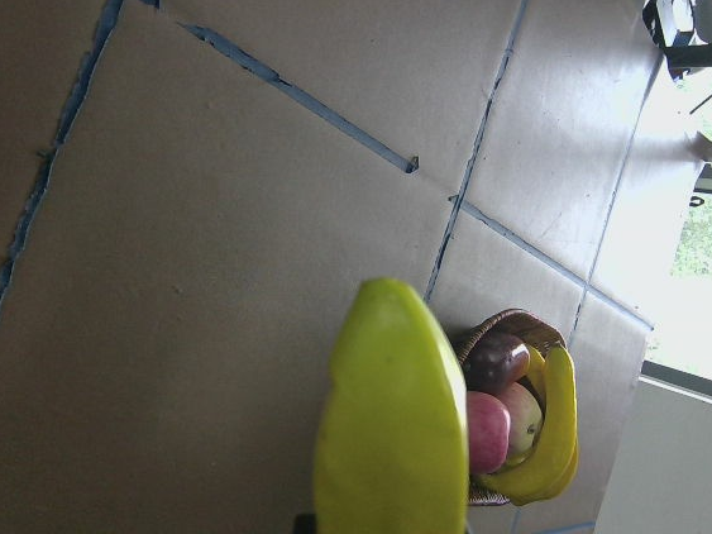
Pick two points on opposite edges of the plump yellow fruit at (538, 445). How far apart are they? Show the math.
Real size ≈ 14.9 cm
Edges: (508, 498), (574, 382)
Size in the image = √((574 - 508)² + (498 - 382)²) = 133 px
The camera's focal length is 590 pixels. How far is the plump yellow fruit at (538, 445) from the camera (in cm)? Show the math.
Depth = focal length · real size / size in the image = 590 · 14.9 / 133 = 66.1 cm
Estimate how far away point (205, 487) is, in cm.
44.9
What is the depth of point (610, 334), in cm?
102.6
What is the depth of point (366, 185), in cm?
51.8
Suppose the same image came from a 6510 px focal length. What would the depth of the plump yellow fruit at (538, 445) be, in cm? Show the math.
Depth = focal length · real size / size in the image = 6510 · 14.9 / 133 = 729.3 cm
